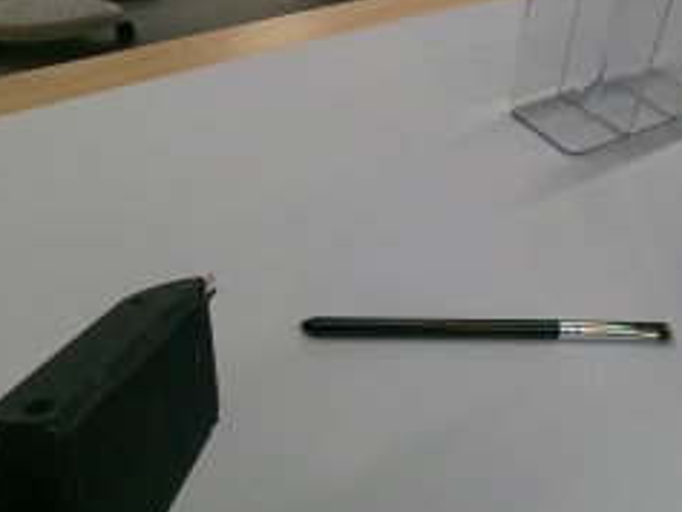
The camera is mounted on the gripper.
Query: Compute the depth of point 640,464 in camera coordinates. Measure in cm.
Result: 20.1
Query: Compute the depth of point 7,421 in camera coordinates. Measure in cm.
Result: 6.4
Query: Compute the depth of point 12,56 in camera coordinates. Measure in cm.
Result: 174.4
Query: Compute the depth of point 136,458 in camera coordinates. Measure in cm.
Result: 7.6
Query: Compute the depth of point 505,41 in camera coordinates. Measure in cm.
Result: 44.0
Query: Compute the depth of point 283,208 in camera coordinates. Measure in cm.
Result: 31.0
